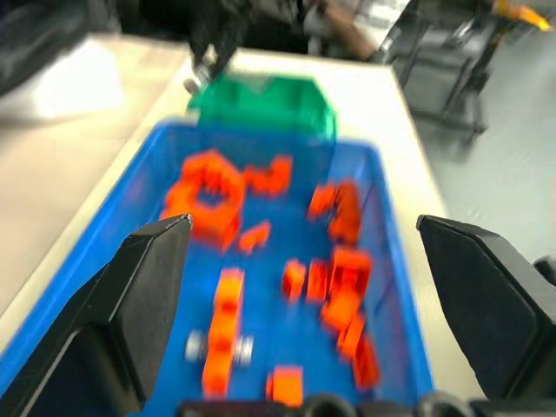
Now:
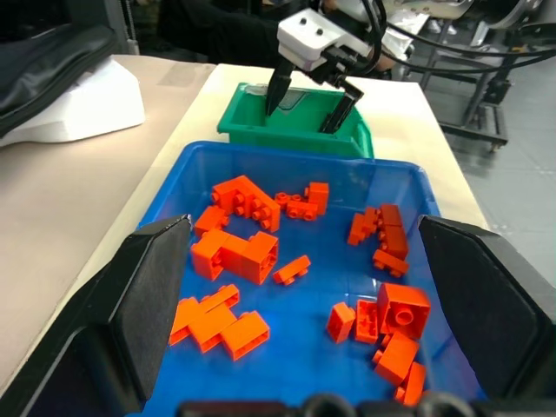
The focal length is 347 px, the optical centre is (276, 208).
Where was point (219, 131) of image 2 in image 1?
[190, 111]
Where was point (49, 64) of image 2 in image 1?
[25, 41]
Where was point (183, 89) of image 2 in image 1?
[161, 69]
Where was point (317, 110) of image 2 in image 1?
[285, 94]
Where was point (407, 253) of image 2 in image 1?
[359, 224]
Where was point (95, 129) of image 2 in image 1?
[71, 106]
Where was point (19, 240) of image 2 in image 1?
out of view
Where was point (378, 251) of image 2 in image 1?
[334, 222]
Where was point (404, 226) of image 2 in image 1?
[359, 201]
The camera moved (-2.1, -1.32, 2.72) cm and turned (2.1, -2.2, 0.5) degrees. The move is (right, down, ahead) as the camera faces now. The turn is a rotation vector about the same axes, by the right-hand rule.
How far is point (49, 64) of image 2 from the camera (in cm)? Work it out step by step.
Match in image 1: (25, 41)
Lens distortion: small
Corrected for the turn = (25, 41) rotated by (-2.1, 2.2, -0.5) degrees = (47, 63)
Parallax in x = 47 - 49 = -2 px, too small to triangulate
Estimated depth: about 36.2 cm
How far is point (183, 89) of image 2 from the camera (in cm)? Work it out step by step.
Match in image 1: (161, 69)
Lens distortion: small
Corrected for the turn = (161, 69) rotated by (-2.1, 2.2, -0.5) degrees = (176, 86)
Parallax in x = 176 - 183 = -7 px, too small to triangulate
Estimated depth: about 56.7 cm
